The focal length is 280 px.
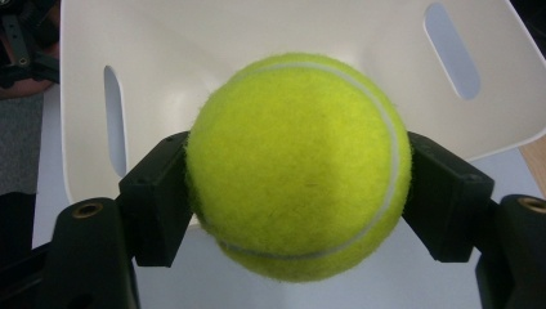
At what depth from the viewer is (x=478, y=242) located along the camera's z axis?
0.229 ft

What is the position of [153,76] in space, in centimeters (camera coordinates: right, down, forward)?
(-11.2, -7.3, 26.3)

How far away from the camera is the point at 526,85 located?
0.516ft

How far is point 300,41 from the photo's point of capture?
287 millimetres

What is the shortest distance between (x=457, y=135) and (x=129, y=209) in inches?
8.44

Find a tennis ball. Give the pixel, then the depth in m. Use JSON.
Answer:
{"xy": [296, 165], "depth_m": 0.055}

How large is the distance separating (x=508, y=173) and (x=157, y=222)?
343 mm

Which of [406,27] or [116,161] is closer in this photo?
[406,27]

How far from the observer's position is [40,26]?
23.5cm

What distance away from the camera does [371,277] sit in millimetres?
252

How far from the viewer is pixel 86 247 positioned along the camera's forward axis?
56 millimetres

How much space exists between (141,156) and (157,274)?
0.362ft

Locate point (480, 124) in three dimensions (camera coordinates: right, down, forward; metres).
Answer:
(0.137, -0.020, 0.183)

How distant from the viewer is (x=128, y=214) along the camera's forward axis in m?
0.068

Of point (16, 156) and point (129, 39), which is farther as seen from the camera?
point (16, 156)

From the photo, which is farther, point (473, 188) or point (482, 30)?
point (482, 30)

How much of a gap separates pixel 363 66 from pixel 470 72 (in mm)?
129

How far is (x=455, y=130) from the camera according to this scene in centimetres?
20.2
